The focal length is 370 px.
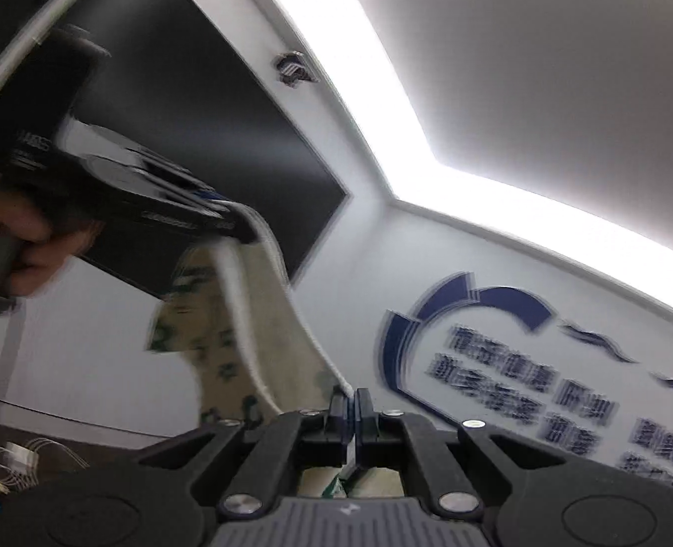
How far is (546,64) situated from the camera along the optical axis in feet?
4.523

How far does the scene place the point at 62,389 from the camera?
1.658m

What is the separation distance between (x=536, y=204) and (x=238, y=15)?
234.7 centimetres

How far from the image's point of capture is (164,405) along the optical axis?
7.529 feet

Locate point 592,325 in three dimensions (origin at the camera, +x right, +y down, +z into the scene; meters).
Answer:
(1.840, 0.339, 2.194)

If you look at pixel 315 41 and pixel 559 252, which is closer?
pixel 315 41

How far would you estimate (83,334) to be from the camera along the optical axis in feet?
5.591

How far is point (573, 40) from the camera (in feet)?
3.761

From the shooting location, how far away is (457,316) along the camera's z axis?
8.890 feet

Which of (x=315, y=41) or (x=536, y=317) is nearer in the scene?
(x=315, y=41)

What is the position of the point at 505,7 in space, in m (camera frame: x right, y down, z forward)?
(0.721, -1.208, 1.203)

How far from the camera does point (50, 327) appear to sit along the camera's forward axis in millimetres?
1524

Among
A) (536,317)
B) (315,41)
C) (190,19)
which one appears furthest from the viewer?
(536,317)

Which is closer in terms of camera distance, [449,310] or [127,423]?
[127,423]

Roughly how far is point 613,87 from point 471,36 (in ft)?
2.423

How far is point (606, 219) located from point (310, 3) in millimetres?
2365

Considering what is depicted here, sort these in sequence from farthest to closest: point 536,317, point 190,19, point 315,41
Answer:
point 536,317 > point 315,41 > point 190,19

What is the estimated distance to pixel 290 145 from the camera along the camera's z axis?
2381 mm

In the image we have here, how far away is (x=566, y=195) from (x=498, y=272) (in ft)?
2.744

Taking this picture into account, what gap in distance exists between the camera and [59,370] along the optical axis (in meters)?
1.622

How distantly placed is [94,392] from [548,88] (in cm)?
307.9

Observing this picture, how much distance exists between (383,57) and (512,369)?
221.9 cm

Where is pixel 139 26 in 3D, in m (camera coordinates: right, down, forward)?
(-0.945, -1.208, 1.300)
